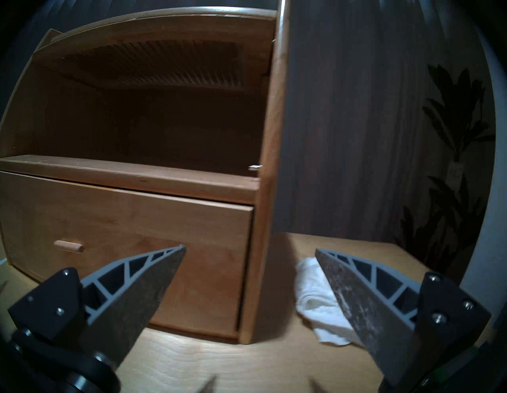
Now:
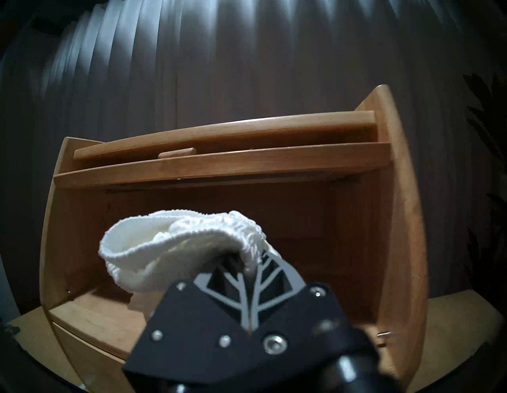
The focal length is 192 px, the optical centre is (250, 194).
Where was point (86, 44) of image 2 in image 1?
out of view
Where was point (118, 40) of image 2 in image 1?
out of view
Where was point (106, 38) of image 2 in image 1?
out of view
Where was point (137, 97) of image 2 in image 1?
hidden
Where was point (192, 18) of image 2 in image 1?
out of view
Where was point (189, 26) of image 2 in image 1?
out of view
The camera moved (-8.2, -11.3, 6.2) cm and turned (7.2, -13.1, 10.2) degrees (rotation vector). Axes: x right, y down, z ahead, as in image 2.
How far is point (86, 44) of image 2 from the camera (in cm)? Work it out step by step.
Match in image 1: out of view, so can't triangulate
Depth by eye ≈ 108.2 cm
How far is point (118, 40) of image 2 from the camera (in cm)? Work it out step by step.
Match in image 1: out of view, so can't triangulate
Depth by eye ≈ 103.3 cm
